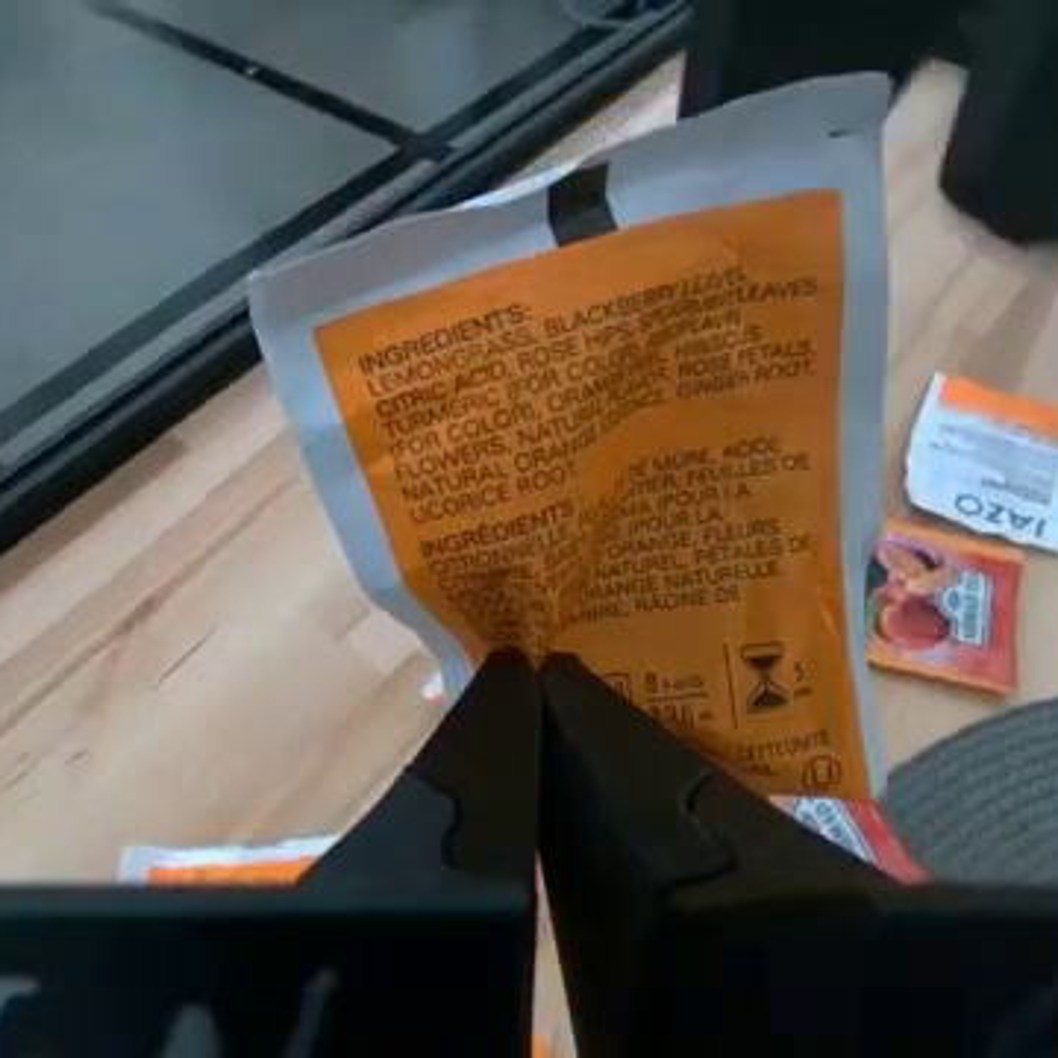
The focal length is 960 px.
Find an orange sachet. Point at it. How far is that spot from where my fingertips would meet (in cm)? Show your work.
Where the fingertips would meet: at (536, 704), depth ≈ 11.0 cm
Orange sachet: at (633, 442), depth ≈ 10.3 cm
Ahead = object depth - fingertip depth = 10.3 - 11.0 = -0.7 cm
Right of the fingertips ≈ 1.0 cm
Down from the fingertips ≈ -2.9 cm
Straight-line distance = sqrt(ahead^2 + right^2 + down^2) = sqrt((-0.7)^2 + 1.0^2 + (-2.9)^2) = 3.1 cm
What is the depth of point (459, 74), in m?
2.289
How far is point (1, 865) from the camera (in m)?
0.299
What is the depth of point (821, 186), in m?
0.096
